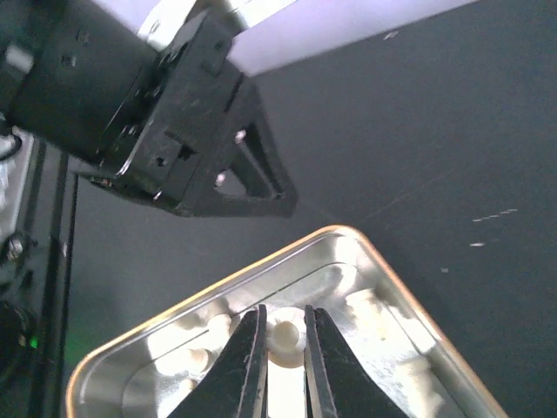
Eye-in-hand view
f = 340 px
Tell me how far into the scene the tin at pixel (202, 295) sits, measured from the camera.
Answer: 20.0 centimeters.
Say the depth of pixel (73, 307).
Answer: 26.8 centimeters.
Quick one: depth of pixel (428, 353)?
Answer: 19.1 centimeters.
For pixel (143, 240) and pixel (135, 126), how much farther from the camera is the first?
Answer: 17.3 centimeters.
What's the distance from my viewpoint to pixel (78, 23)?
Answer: 11.1 centimeters.
